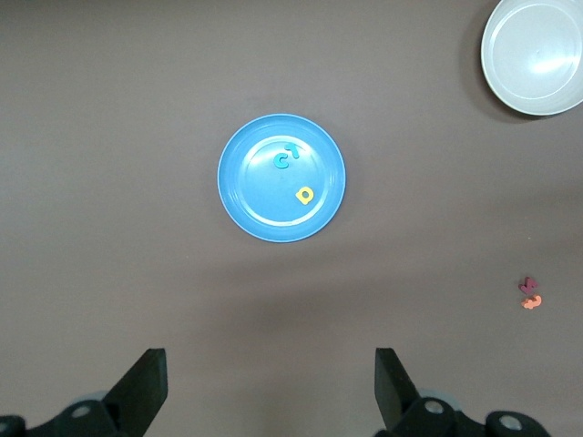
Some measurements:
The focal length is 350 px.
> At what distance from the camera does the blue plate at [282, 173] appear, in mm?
560 mm.
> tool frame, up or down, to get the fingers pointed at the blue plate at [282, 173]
Up.
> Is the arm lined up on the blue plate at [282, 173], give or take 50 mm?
Nope.
